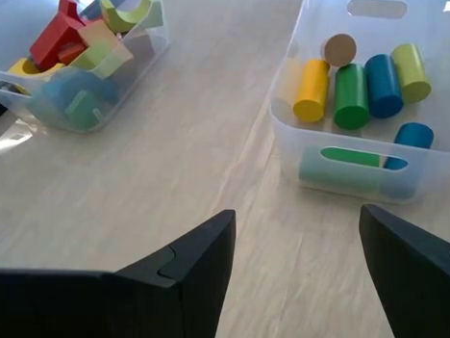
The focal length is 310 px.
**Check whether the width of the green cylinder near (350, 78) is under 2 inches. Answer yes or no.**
Yes

